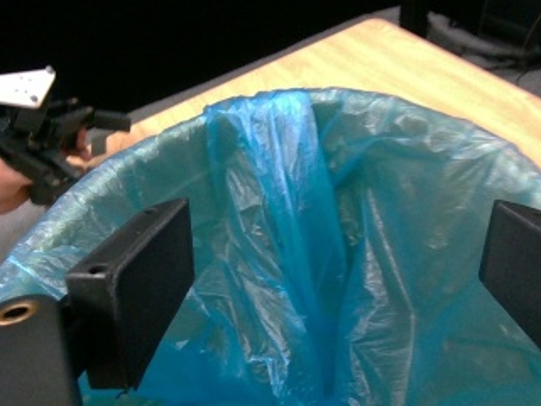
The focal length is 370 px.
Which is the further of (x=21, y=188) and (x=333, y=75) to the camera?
(x=333, y=75)

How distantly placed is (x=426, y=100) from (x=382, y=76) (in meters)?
0.084

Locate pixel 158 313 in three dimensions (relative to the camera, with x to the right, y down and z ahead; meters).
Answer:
(-0.024, 0.024, 0.082)

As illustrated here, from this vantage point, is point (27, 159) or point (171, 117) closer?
point (27, 159)

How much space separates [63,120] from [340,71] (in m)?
0.380

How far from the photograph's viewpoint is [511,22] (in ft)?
4.340

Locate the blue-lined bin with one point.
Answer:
(349, 254)

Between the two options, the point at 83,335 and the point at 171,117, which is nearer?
the point at 83,335

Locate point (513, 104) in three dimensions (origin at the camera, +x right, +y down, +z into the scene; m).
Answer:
(0.309, -0.126, 0.442)

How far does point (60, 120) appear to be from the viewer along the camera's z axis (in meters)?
0.407

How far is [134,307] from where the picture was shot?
0.072 m

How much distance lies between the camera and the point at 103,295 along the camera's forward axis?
6.5 centimetres

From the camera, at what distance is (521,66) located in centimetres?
140.8

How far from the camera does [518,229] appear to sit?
0.081 m

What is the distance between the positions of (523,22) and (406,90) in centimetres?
120.6

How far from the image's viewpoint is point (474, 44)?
4.730 ft

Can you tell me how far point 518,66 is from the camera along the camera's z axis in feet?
4.631

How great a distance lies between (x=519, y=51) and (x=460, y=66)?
1173mm
